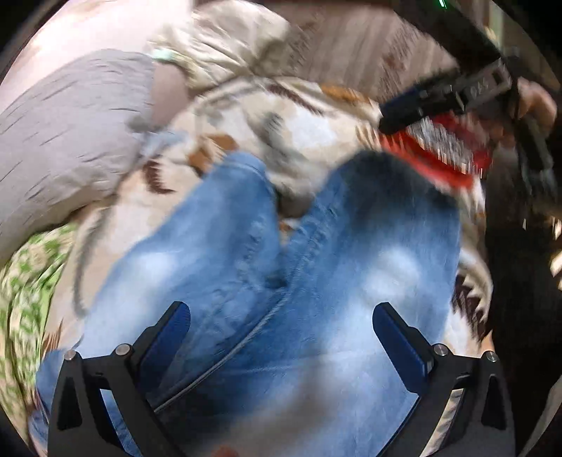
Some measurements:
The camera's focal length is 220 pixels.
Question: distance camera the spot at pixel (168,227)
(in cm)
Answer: ~24 cm

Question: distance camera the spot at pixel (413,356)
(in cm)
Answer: ~7 cm

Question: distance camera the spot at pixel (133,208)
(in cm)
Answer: ~28 cm

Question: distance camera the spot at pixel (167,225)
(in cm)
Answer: ~25 cm

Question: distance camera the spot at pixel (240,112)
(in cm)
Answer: ~40 cm

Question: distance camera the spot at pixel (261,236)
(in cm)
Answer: ~21 cm

